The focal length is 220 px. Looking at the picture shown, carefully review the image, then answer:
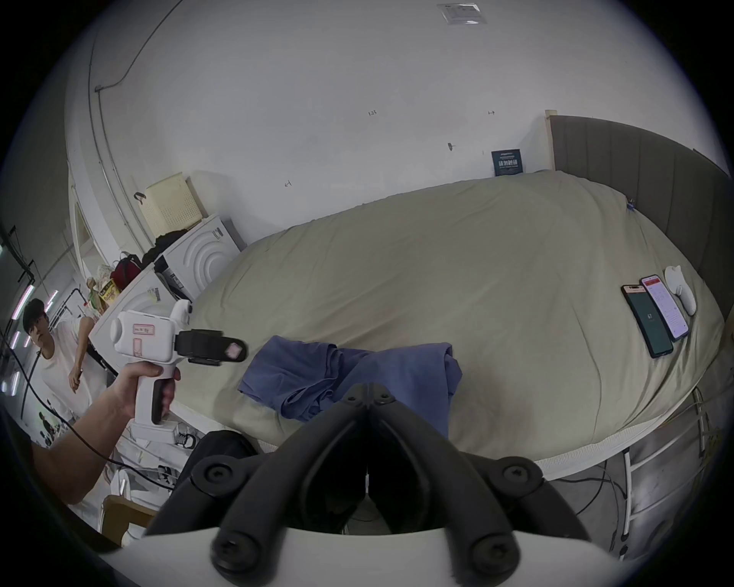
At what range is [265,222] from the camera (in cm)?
142.7

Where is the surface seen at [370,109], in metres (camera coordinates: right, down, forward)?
(0.017, -0.958, 0.867)

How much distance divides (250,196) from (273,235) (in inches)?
15.04

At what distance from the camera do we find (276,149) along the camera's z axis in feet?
3.51

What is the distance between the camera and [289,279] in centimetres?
68.7

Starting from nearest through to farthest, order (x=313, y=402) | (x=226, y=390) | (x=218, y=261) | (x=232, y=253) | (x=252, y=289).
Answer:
(x=313, y=402)
(x=226, y=390)
(x=252, y=289)
(x=218, y=261)
(x=232, y=253)

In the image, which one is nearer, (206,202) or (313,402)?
(313,402)

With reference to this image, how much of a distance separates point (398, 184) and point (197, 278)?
1355mm

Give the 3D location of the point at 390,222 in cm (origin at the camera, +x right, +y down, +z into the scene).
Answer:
(8.4, -25.9, 76.1)

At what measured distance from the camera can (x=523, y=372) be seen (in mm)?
236

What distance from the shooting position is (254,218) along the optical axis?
4.658ft

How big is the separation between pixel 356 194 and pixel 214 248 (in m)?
1.04

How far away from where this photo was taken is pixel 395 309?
1.365 feet

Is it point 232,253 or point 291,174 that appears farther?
point 232,253

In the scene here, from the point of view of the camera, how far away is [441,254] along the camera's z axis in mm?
500

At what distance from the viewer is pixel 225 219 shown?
1459mm

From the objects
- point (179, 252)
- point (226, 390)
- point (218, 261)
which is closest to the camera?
point (226, 390)

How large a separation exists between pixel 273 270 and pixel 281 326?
1.240ft

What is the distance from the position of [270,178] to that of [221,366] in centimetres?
122.0

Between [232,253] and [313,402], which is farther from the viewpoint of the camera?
[232,253]

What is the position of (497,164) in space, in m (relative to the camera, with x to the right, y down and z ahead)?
(0.712, -0.707, 0.912)

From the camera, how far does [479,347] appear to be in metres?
0.29

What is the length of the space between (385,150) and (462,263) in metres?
0.91
